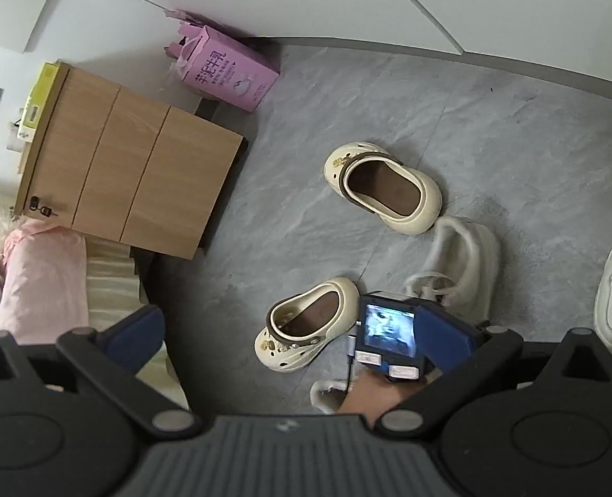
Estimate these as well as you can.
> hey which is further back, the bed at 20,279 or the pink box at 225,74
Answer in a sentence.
That would be the pink box.
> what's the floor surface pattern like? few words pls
Mottled grey, marble-like
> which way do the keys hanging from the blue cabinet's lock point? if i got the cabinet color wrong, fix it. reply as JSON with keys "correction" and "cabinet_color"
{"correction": "The cabinet with the keys is not blue, it is wood-brown.", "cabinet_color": "brown"}
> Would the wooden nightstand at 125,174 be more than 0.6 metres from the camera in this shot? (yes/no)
yes
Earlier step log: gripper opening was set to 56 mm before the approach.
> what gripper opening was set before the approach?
The gripper opening was set to 56 mm.
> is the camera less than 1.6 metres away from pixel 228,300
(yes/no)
yes
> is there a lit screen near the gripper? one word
Yes
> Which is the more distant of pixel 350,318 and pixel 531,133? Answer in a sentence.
Pixel 350,318, it's more distant.
